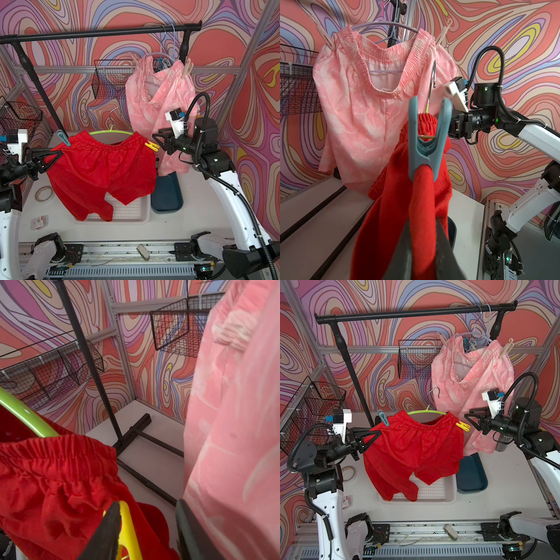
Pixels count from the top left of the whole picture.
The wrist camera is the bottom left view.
left/right shift for the glossy yellow clothespin seen at 127,521	1.4 centimeters left.
Up/down (gripper camera) from the gripper axis to the glossy yellow clothespin seen at 127,521	Down.
camera depth of the glossy yellow clothespin seen at 127,521	10.3 centimeters.
